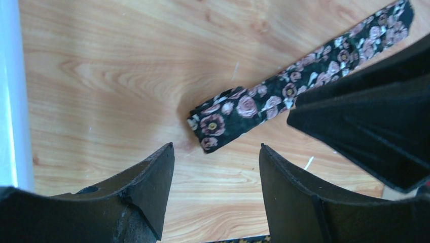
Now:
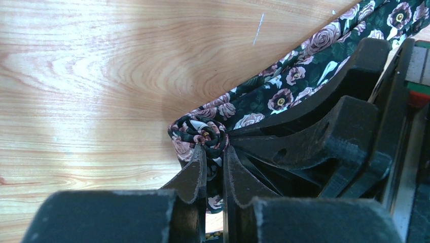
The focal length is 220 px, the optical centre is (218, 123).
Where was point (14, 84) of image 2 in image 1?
[76, 83]
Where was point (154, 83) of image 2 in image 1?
[167, 96]
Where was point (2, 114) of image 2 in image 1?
[59, 104]
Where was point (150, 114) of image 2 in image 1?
[161, 119]
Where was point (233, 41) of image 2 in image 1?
[220, 76]
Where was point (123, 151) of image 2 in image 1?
[137, 147]
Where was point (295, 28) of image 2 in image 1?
[257, 73]
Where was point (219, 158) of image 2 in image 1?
moved
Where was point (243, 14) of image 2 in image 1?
[226, 61]
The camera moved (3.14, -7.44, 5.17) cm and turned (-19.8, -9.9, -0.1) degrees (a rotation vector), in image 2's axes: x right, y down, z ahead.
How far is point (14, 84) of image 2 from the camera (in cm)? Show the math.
In image 1: (76, 83)
Lens distortion: small
Without the rotation = (76, 83) rotated by (19.8, 9.9, 0.1) degrees = (111, 4)
Disparity in x = 111 − 14 = 97 px
Pixels from centre = 111 − 218 = -107 px
Depth = (focal length × move right − pixels from centre × move ahead) / disparity = (220 × 3.14 − (-107) × 5.17) / 97 = (690.8 − (-553.19)) / 97 = 1243.99 / 97 = 12.8 cm
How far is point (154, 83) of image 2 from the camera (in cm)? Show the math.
In image 1: (167, 96)
Lens distortion: small
Without the rotation = (167, 96) rotated by (19.8, 9.9, 0.1) degrees = (203, 14)
Disparity in y = 14 − 83 = -69 px
Pixels from centre = 14 − 123 = -109 px
Depth = (focal length × move down − pixels from centre × move ahead) / disparity = (220 × (-7.44) − (-109) × 5.17) / (-69) = (-1636.8 − (-563.53)) / (-69) = -1073.27 / (-69) = 15.6 cm
